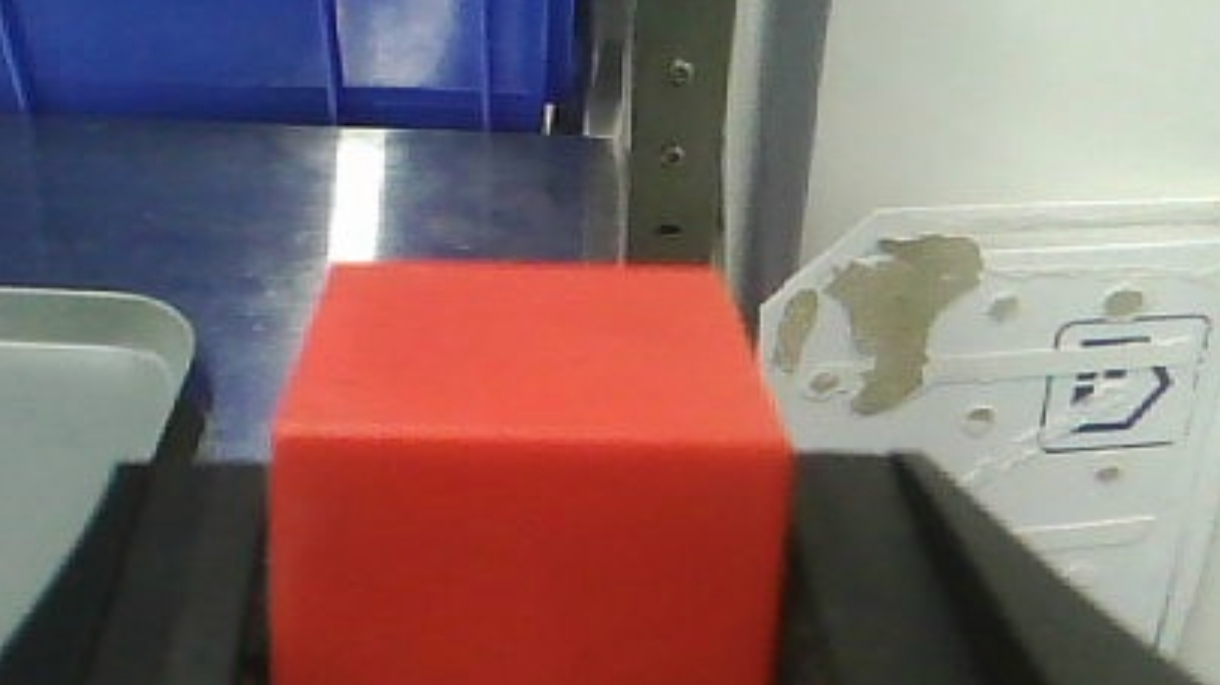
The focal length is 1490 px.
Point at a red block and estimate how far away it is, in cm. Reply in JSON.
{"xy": [533, 476], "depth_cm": 9.1}
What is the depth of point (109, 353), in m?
0.480
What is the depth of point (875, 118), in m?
0.852
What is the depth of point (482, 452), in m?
0.090
